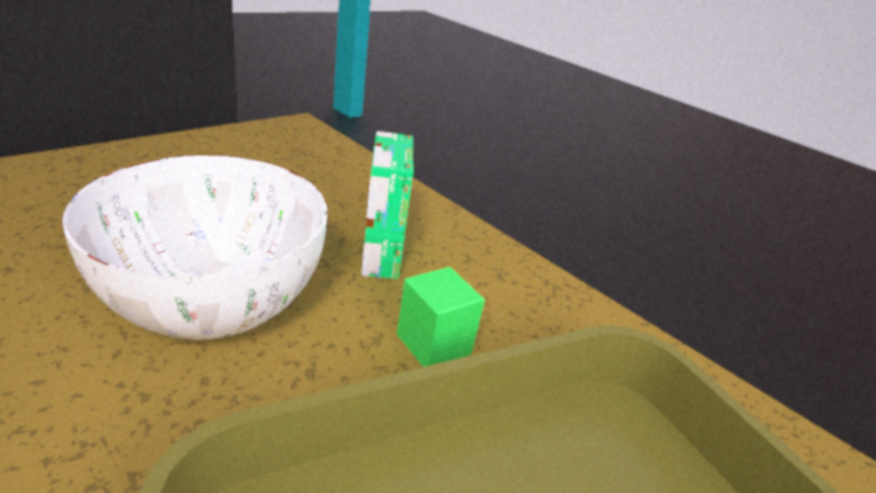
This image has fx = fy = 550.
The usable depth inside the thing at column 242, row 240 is 0.072 m.
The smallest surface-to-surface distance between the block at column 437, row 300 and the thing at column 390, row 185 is 0.056 m.
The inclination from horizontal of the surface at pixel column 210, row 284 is 89°.
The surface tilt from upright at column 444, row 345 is 0°.
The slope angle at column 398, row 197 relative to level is 90°.
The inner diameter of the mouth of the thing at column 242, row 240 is 0.149 m.
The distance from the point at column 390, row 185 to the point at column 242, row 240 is 0.128 m.
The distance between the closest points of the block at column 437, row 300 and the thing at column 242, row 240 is 0.058 m.
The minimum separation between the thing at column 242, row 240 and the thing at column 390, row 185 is 0.035 m.
